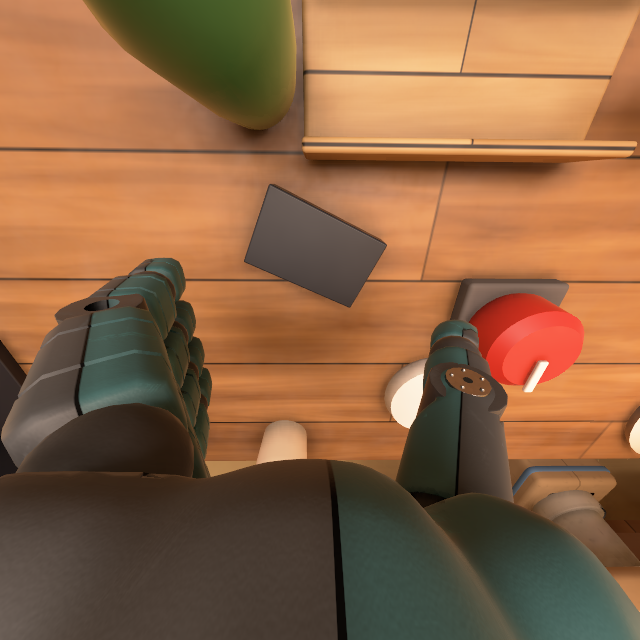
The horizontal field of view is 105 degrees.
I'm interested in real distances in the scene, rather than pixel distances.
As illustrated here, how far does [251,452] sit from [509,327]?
0.426 m

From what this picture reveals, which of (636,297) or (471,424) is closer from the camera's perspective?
(471,424)

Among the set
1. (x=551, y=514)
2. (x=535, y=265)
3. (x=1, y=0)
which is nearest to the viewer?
(x=1, y=0)

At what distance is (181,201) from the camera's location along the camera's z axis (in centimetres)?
23.7

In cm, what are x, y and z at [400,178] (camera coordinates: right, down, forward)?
(7.6, -13.3, 22.9)

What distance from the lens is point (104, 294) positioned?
0.093 meters

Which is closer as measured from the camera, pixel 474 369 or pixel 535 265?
pixel 474 369

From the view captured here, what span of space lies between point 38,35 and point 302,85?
19.7 centimetres

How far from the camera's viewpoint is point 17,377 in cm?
32.8

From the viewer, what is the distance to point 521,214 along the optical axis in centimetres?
24.6

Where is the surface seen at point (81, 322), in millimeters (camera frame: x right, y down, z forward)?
(-70, 1, 71)

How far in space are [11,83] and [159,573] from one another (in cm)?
35.7

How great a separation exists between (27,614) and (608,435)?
67.9 cm

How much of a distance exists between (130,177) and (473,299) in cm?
36.3

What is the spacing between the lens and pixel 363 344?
0.321 metres

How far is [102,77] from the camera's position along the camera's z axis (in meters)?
0.193

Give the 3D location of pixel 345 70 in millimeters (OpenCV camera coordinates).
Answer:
(19, -188, 184)

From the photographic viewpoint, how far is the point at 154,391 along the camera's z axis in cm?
5.3

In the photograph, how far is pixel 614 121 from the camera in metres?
0.211

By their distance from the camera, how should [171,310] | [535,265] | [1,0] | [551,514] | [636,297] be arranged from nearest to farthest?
[171,310], [1,0], [535,265], [636,297], [551,514]

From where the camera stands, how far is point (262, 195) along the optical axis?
9.25 inches

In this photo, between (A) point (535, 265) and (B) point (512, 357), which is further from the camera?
(A) point (535, 265)

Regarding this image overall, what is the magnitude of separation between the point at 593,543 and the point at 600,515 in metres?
0.079
